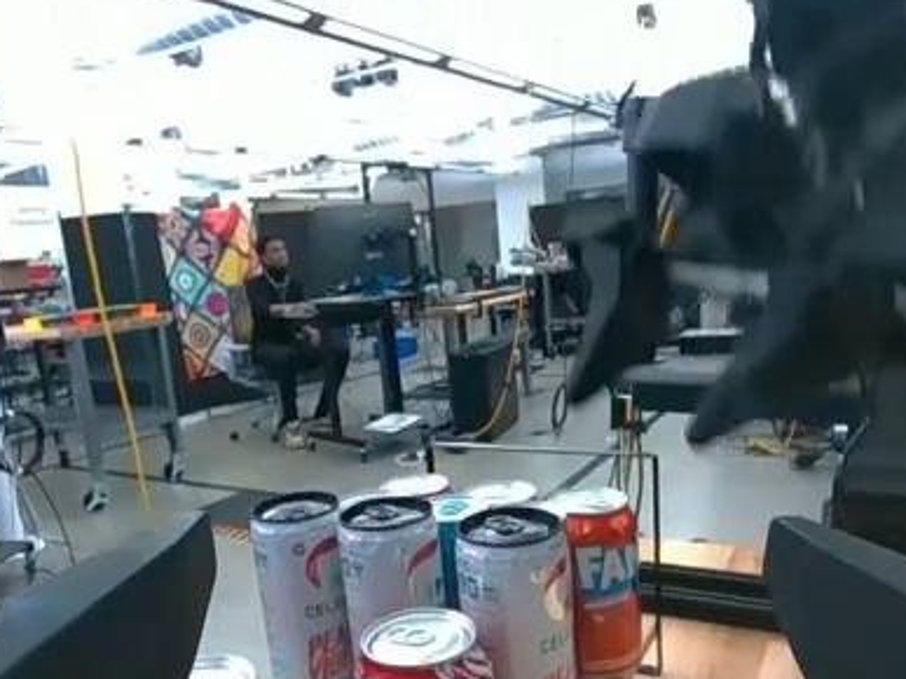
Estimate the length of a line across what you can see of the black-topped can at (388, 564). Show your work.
Real span ≈ 5.2 cm
Edge pixels: (345, 571), (437, 558)
Apparent span = √((437 − 345)² + (571 − 558)²) = 93 px
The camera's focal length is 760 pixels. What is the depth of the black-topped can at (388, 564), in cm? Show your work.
Distance from the camera = focal length × real span ÷ apparent span = 760 × 5.2 ÷ 93 = 42.5 cm
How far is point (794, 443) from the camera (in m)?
3.875
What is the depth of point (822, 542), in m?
0.094
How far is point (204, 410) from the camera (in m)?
5.660
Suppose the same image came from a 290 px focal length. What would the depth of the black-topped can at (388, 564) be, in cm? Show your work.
Distance from the camera = focal length × real span ÷ apparent span = 290 × 5.2 ÷ 93 = 16.2 cm
